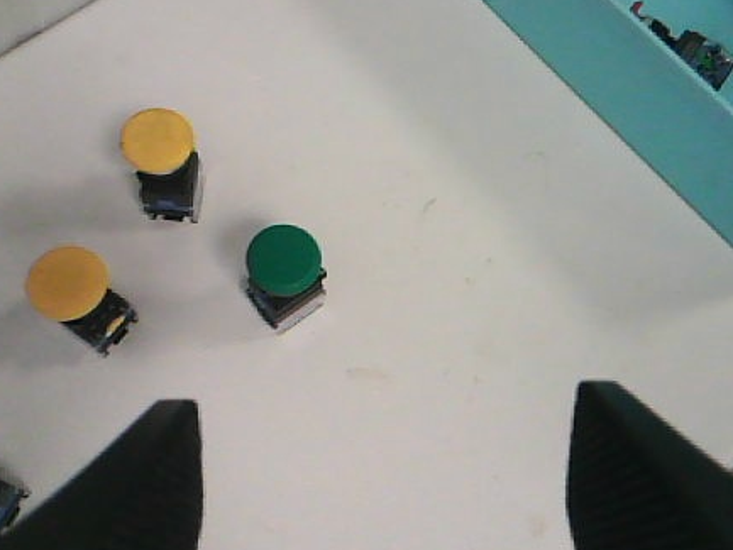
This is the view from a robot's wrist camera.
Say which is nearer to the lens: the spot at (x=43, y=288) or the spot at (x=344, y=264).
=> Weighing the spot at (x=43, y=288) against the spot at (x=344, y=264) for camera distance, the nearer is the spot at (x=43, y=288).
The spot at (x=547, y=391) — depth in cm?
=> From the lens, the spot at (x=547, y=391) is about 49.5 cm away.
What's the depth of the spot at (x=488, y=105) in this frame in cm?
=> Seen from the camera, the spot at (x=488, y=105) lies at a depth of 55.1 cm.
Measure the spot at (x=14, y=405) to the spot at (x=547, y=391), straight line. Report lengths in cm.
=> As the crow flies, the spot at (x=14, y=405) to the spot at (x=547, y=391) is 30.3 cm.
